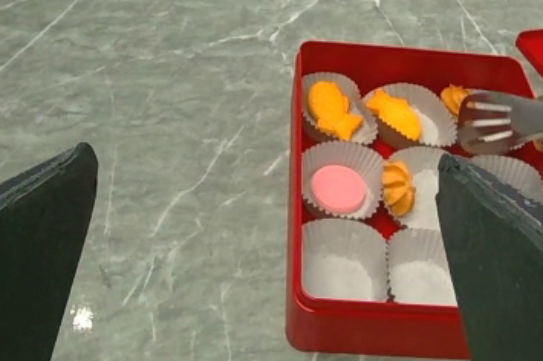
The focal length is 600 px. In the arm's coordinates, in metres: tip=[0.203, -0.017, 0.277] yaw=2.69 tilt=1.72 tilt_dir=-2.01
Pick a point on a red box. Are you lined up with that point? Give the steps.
Red box: at (326, 326)
Spot straight below the gripper: below the image
Offset right in the image ~ 0.051 m
Offset up in the image ~ 0.077 m
Image right, in the arm's axes = (cos(yaw), sin(yaw)) = (cos(2.69), sin(2.69)) = (-0.900, 0.436)
Image up, in the arm's axes = (-sin(yaw), cos(yaw)) = (-0.436, -0.900)
Move = offset right * image right + offset up * image up = 0.051 * (-0.900, 0.436) + 0.077 * (-0.436, -0.900) = (-0.079, -0.047) m
Goal = tip + move = (0.203, -0.017) + (-0.079, -0.047) = (0.124, -0.064) m
Distance to move = sqrt((-0.079)**2 + (-0.047)**2) = 0.092 m
Lined up (within 0.02 m)? 0.092 >= 0.02, so no
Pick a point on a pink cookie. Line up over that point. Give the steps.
Pink cookie: at (340, 190)
Spot straight below the gripper: below the image
Offset right in the image ~ 0.070 m
Offset up in the image ~ 0.205 m
Image right, in the arm's axes = (cos(yaw), sin(yaw)) = (cos(2.69), sin(2.69)) = (-0.900, 0.436)
Image up, in the arm's axes = (-sin(yaw), cos(yaw)) = (-0.436, -0.900)
Move = offset right * image right + offset up * image up = 0.070 * (-0.900, 0.436) + 0.205 * (-0.436, -0.900) = (-0.152, -0.154) m
Goal = tip + move = (0.203, -0.017) + (-0.152, -0.154) = (0.051, -0.171) m
Distance to move = sqrt((-0.152)**2 + (-0.154)**2) = 0.216 m
Already lined up (within 0.02 m)? 0.216 >= 0.02, so no
